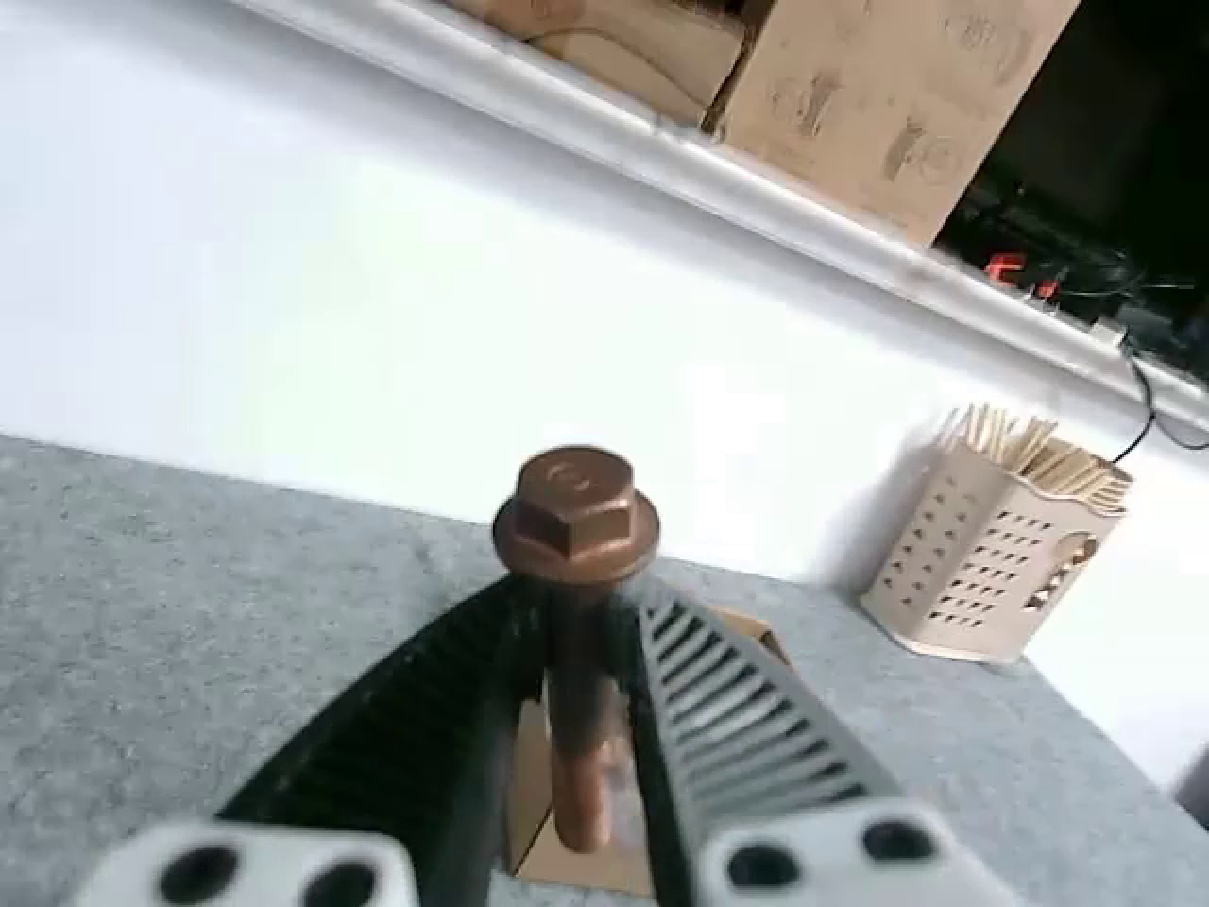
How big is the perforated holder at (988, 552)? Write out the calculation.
True size ≈ 15.7 cm
Edge pixels: (936, 655), (1032, 486)
Size in the image = sqrt((1032 - 936)^2 + (655 - 486)^2) = 194 px
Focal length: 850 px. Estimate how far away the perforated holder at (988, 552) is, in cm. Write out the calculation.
Distance = focal length * true size / size in the image = 850 * 15.7 / 194 = 68.8 cm
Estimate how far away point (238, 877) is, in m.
0.07
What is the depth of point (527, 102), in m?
0.45
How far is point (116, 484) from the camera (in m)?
0.45
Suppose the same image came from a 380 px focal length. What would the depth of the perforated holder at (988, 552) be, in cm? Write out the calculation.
Distance = focal length * true size / size in the image = 380 * 15.7 / 194 = 30.8 cm
